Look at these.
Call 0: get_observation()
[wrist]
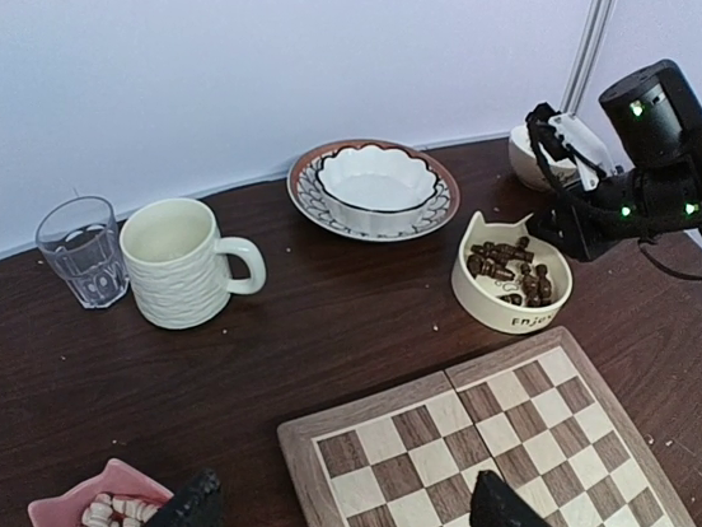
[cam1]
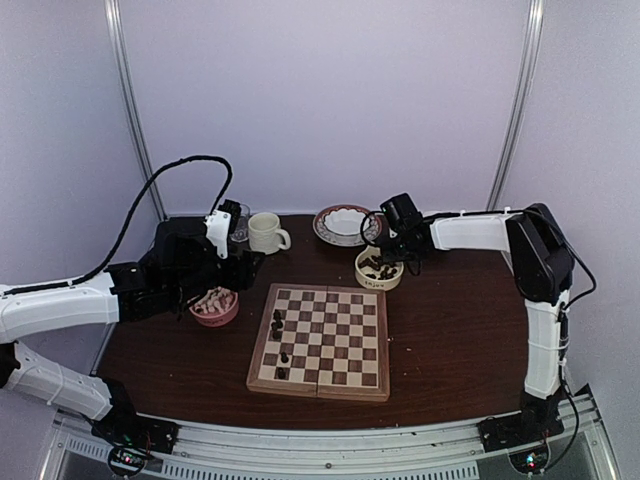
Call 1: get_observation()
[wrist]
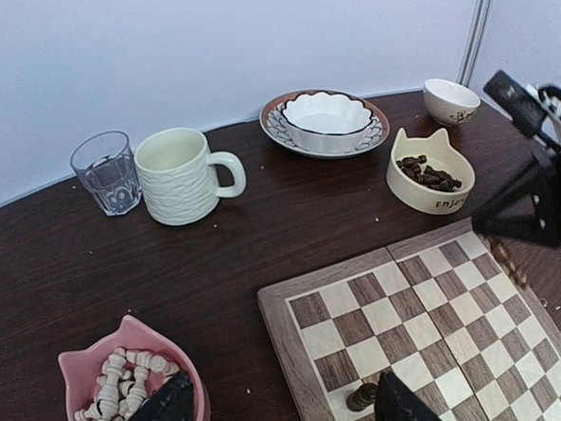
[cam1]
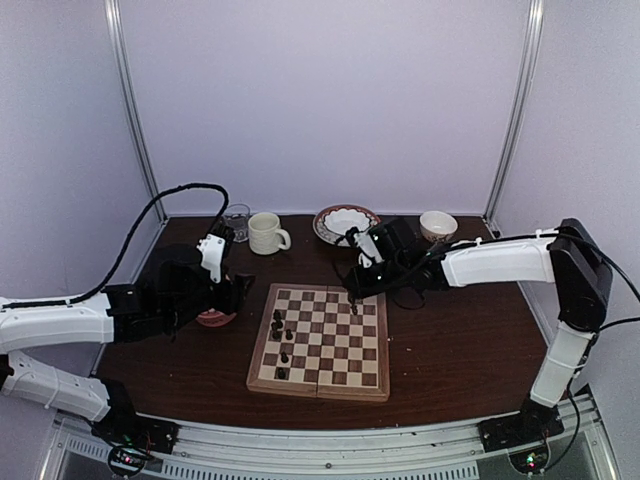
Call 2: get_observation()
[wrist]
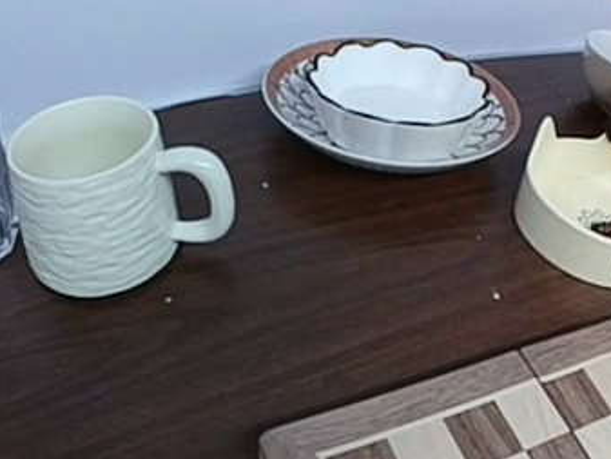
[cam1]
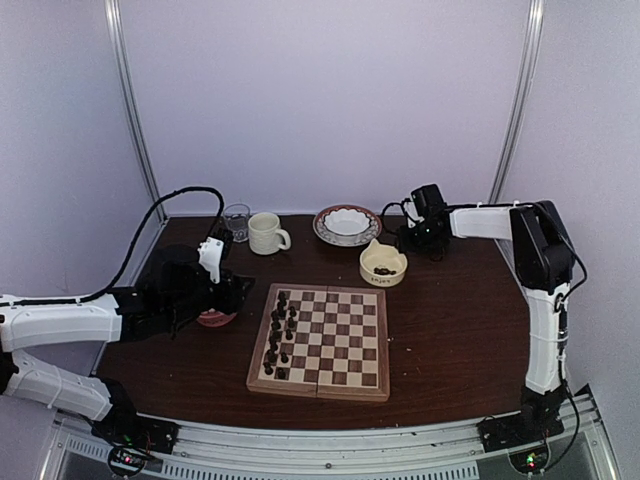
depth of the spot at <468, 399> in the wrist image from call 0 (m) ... 0.325
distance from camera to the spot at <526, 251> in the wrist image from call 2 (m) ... 0.400
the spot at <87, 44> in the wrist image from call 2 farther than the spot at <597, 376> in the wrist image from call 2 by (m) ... 0.190
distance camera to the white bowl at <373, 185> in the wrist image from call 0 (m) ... 0.530
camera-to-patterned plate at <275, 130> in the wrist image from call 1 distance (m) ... 0.489
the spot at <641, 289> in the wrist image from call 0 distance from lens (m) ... 0.463
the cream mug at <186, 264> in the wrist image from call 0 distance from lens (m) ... 0.337
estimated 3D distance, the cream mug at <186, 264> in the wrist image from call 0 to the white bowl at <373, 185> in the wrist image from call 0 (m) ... 0.272
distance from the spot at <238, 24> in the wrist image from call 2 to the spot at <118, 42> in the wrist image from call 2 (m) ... 0.108
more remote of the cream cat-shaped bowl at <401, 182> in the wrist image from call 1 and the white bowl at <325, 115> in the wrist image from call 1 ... white bowl
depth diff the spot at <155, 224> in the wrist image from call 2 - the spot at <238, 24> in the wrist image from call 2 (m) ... -0.185
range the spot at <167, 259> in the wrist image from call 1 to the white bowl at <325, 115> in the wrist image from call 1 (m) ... 0.344
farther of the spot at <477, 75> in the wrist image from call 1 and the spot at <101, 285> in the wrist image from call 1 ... spot at <477, 75> in the wrist image from call 1
